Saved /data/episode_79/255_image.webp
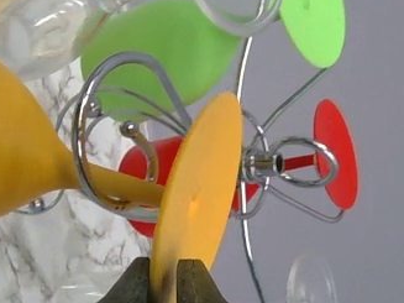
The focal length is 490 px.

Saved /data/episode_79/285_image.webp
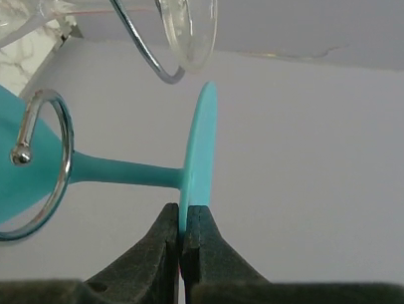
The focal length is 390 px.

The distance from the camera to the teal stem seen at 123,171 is 150 millimetres.
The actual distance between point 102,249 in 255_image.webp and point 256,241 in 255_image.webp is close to 204 millimetres.
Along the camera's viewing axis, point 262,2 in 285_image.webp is 511 millimetres out.
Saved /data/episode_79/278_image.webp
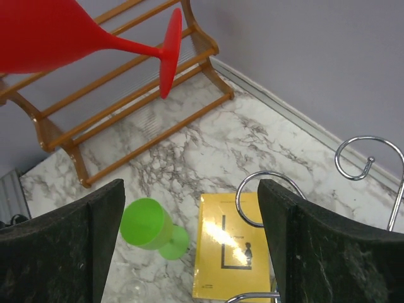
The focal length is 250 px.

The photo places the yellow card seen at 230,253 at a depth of 504 millimetres.
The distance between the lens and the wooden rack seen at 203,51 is 686 millimetres.
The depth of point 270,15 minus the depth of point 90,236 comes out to 436 millimetres.
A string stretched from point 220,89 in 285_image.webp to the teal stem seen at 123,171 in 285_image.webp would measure 425 millimetres.
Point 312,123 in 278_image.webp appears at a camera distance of 639 millimetres.
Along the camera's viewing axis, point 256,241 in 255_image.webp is 646 millimetres out.
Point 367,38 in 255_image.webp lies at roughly 518 millimetres from the camera.
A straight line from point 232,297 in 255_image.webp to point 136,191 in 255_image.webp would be 567 millimetres long.
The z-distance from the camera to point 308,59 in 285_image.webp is 558 millimetres.
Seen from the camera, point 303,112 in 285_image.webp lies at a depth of 514 millimetres.
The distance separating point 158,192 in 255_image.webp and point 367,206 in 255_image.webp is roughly 443 millimetres.
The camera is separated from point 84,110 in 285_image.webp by 577 millimetres.
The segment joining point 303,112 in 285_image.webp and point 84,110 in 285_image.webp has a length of 312 millimetres.
